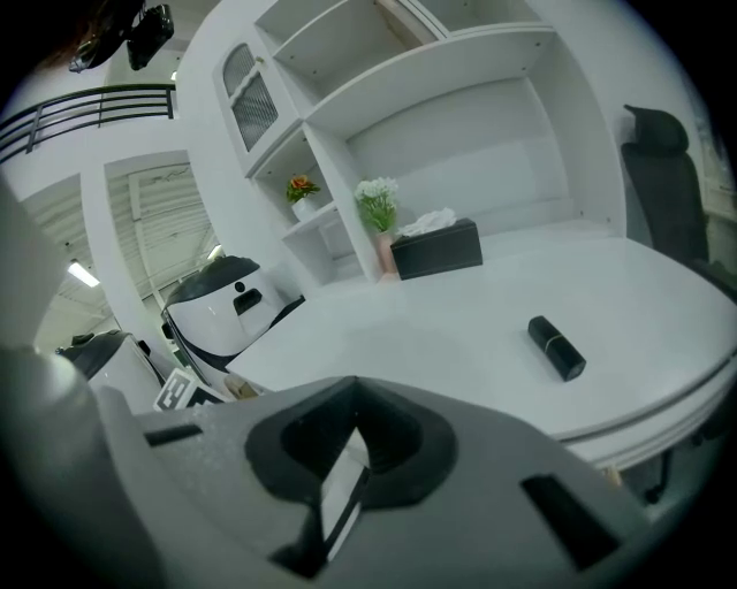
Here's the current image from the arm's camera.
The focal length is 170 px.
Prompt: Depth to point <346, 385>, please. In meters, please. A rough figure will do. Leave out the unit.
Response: 0.09

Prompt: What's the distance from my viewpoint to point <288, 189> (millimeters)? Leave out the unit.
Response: 485

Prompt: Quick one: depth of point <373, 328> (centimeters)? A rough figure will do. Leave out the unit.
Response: 30

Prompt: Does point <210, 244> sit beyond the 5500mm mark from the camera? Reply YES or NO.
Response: NO.

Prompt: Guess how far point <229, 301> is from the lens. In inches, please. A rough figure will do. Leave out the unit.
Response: 26

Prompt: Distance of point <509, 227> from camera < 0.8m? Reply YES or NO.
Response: YES.

